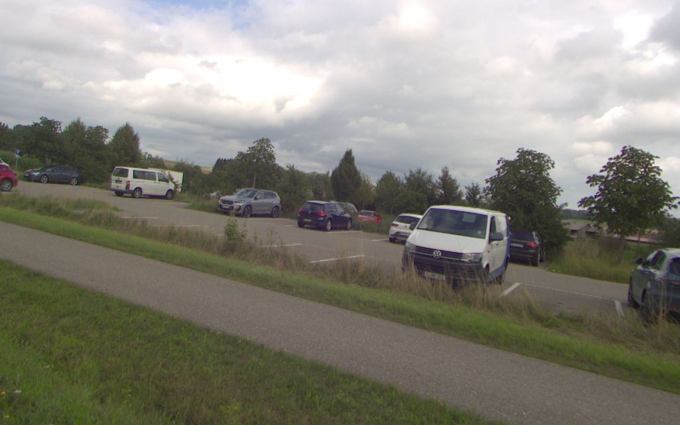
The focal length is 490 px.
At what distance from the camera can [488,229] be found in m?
11.6

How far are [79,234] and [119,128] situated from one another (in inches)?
2013

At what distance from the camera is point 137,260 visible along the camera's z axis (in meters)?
9.85

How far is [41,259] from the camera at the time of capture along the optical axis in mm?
8816

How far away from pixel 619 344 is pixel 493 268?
3429 mm

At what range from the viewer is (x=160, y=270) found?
9.16 meters

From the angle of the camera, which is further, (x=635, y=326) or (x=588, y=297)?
(x=588, y=297)

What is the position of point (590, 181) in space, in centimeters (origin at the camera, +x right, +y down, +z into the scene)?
(1066, -130, 2174)

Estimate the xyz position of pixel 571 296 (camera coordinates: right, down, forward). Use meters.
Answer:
(6.06, 2.11, 13.36)

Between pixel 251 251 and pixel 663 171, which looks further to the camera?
pixel 663 171

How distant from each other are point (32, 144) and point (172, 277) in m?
38.1

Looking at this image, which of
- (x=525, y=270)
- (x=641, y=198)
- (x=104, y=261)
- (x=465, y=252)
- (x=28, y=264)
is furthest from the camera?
(x=641, y=198)

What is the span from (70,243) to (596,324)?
1101 centimetres

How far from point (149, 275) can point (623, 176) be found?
20426 millimetres

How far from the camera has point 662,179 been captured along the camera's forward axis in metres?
20.6

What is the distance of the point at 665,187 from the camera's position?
20.1m

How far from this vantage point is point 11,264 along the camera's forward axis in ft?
26.2

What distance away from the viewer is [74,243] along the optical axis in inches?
428

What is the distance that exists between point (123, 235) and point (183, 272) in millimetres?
4479

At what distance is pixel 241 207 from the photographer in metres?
27.2

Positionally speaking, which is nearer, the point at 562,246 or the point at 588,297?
the point at 588,297

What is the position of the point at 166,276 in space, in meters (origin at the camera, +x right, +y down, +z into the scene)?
(-3.12, 1.10, 8.72)

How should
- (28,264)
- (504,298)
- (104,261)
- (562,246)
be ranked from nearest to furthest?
1. (28,264)
2. (104,261)
3. (504,298)
4. (562,246)
